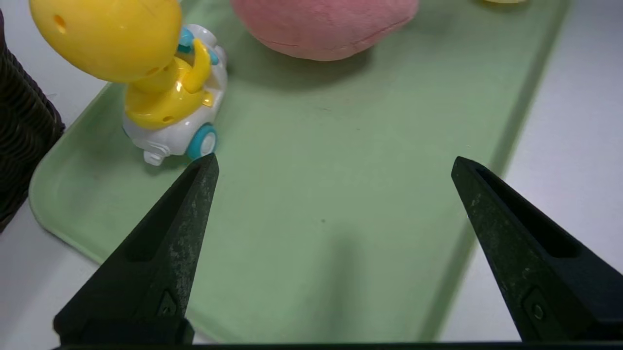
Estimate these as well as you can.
Input: Estimate the camera's range to the surface at 322,267.
(A) 4in
(B) 8in
Output: B
Input: The surface at 58,143 vs the surface at 493,206, which is nearer the lens?
(A) the surface at 493,206
(B) the surface at 58,143
Output: A
Input: The surface at 124,69 is how far from the camera?
(A) 10in
(B) 5in
Output: B
Input: Is the surface at 120,133 at less than 7in from the camera?
(A) No
(B) Yes
Output: A
Input: Quick check: how far is the surface at 493,206 from the surface at 586,100?
(A) 15in
(B) 8in
Output: B
Input: the depth at the surface at 586,100?
(A) 18in
(B) 39in
(C) 9in
(D) 4in
Output: C
Input: In the actual world, the surface at 322,267 is how far from the surface at 120,133?
(A) 4in
(B) 7in
Output: B
